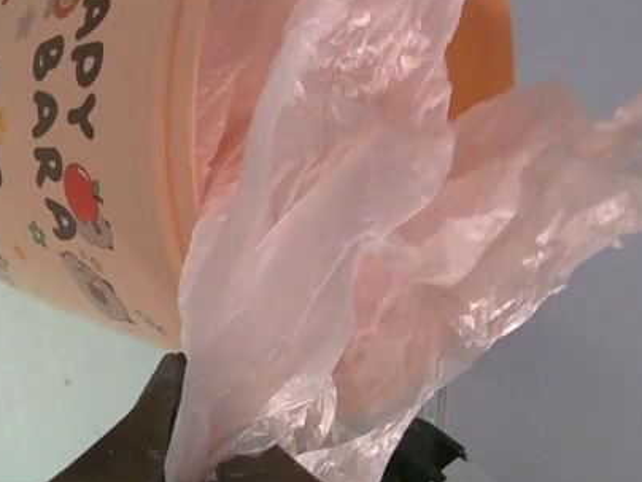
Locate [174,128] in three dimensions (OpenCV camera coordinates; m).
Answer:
(-0.044, -0.033, 0.200)

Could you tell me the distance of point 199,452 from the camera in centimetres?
8.7

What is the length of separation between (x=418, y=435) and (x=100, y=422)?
29.2cm

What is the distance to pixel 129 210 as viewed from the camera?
0.728 feet

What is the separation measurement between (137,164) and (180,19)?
0.045 metres

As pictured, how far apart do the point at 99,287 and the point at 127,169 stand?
6.7 centimetres

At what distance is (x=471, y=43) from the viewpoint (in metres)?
0.363

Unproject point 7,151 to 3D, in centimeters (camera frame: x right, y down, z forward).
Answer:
(-12.9, -3.7, 26.5)

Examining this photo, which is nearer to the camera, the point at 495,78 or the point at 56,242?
the point at 56,242

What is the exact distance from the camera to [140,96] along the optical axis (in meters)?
0.207

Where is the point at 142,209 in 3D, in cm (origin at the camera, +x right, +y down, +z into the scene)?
(-5.8, -1.0, 21.5)

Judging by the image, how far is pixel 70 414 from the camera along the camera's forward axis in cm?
45.8

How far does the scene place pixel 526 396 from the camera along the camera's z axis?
90.4 centimetres

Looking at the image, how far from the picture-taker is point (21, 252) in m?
0.291

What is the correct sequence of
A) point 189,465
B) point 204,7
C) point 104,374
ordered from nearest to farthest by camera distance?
point 189,465
point 204,7
point 104,374

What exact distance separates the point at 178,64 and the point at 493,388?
81.1 cm

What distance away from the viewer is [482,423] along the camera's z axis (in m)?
0.946

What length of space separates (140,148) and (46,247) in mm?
92

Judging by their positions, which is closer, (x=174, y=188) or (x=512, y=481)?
(x=174, y=188)

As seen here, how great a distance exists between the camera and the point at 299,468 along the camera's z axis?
0.085 m

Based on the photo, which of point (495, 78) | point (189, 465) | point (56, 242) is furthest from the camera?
point (495, 78)

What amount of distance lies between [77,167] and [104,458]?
17.2cm

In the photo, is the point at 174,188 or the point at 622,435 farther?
the point at 622,435
